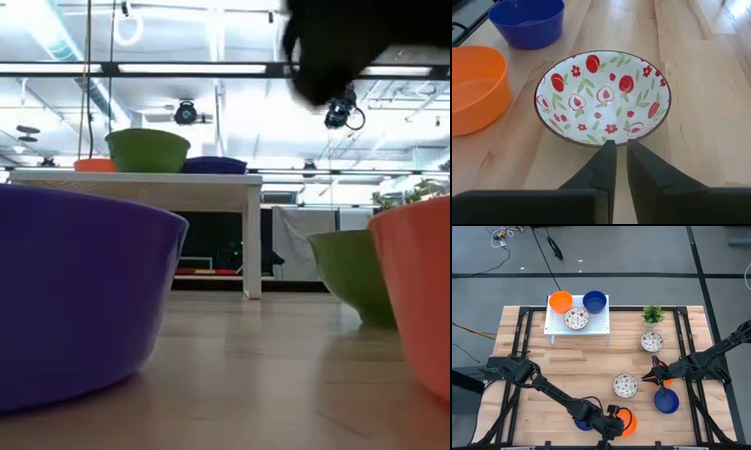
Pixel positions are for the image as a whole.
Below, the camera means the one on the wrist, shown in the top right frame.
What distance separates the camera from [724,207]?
0.036 meters

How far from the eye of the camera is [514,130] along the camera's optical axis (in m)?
0.225

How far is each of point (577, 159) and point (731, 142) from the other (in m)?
0.158

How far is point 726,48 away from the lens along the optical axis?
12.37 inches

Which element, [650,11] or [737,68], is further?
[650,11]

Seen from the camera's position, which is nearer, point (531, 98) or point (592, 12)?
point (531, 98)

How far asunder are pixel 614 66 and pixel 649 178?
166 mm

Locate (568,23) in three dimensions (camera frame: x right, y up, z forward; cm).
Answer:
(-6.1, 16.5, 38.1)

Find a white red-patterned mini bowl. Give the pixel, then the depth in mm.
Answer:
(604, 96), 233 mm

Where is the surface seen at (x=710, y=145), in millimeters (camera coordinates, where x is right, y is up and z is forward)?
(111, -35, 204)

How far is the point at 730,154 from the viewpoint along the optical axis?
0.198 metres

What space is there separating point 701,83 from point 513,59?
0.901 ft

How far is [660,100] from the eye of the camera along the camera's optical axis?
183 mm

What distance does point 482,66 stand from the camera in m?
0.268

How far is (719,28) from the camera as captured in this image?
0.353m

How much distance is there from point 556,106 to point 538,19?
0.823 ft

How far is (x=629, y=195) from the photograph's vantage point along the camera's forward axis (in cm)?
17.6

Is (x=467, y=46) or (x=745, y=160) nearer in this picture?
(x=745, y=160)
